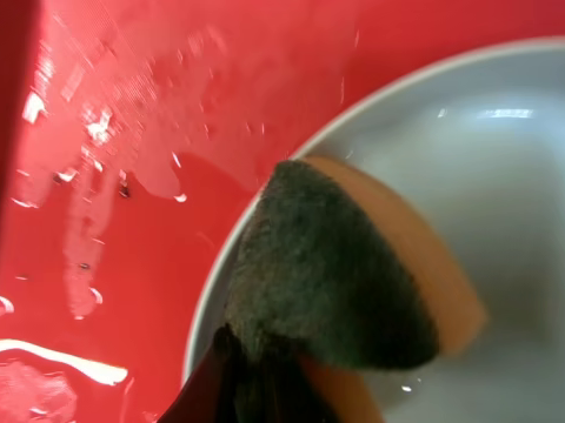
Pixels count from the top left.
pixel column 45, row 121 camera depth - 0.105 m
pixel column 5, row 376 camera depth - 0.112 m
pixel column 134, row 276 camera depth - 0.113 m
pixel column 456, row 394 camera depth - 0.122 m
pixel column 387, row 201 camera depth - 0.110 m
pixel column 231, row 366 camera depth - 0.076 m
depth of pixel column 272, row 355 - 0.077 m
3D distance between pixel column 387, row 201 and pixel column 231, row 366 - 0.062 m
